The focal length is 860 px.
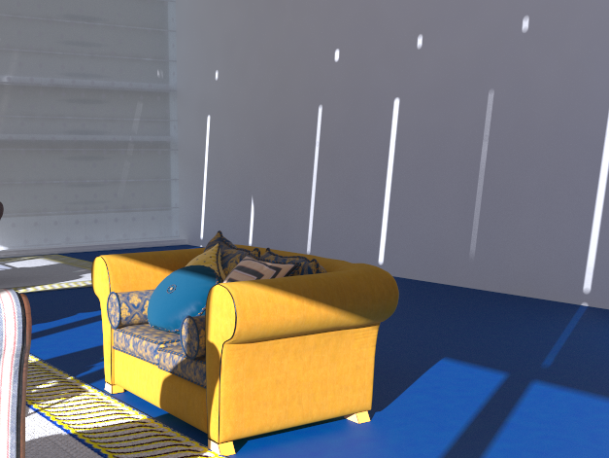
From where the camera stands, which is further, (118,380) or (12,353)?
(118,380)

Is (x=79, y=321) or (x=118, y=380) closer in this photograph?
(x=118, y=380)

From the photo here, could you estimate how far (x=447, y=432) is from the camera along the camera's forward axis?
175 inches

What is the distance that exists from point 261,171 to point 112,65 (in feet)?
11.0

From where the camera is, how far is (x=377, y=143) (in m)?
10.6

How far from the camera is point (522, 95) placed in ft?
28.6

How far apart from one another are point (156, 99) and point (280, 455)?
11.1m

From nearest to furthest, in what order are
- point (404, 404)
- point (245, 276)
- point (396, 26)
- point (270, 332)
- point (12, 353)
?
point (12, 353), point (270, 332), point (245, 276), point (404, 404), point (396, 26)

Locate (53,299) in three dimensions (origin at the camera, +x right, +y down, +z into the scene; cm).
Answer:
(-259, 72, 896)

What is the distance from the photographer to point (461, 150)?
944 cm

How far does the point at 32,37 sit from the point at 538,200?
842cm

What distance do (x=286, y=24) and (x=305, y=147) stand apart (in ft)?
5.80

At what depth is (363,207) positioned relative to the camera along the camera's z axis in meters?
10.9

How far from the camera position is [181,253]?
18.2 feet

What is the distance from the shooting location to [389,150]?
1041cm

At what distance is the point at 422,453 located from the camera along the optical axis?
13.6ft

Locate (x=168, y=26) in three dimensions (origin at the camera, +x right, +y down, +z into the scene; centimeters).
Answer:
(-230, -341, 1456)

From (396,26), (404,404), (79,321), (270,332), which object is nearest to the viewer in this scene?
(270,332)

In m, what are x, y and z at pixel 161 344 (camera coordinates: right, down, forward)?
(-0.77, 0.63, 4.70)

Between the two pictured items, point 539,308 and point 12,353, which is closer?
point 12,353

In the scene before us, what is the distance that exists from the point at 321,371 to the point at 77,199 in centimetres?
1019

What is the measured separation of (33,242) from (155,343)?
30.8 ft

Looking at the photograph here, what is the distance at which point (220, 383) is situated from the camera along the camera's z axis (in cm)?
410
